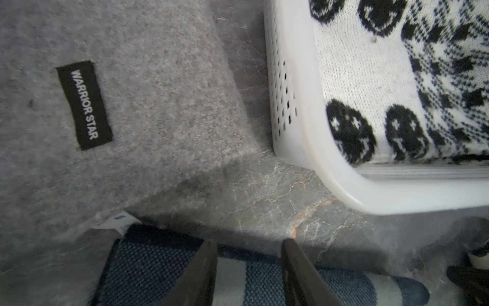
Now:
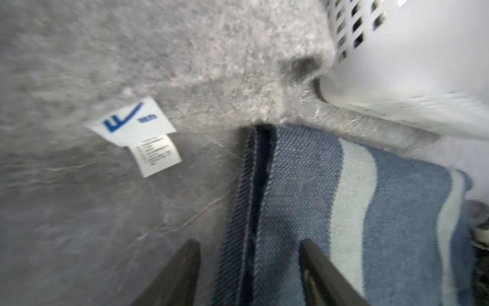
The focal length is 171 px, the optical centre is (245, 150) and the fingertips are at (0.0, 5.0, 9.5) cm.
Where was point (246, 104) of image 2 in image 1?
[187, 202]
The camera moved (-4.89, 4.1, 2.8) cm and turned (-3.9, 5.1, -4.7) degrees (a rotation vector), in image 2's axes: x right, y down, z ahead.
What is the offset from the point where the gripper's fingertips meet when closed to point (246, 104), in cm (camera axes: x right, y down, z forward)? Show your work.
Same point in image 1: (187, 202)
Lens distortion: small, but non-square pixels can throw off triangulation
Estimated depth: about 7.8 cm
Right of the camera = (x - centre x) * depth / focal length = (246 - 245) * 7.8 / 171 = 0.0 cm
Down from the camera = (y - centre y) * depth / focal length = (104 - 150) * 7.8 / 171 = -2.1 cm
From the fingertips = (right, down, depth) - fingertips = (0.0, -2.1, 7.8) - (0.0, 5.0, 9.5) = (0.0, -7.1, -1.7) cm
Between the fingers? no
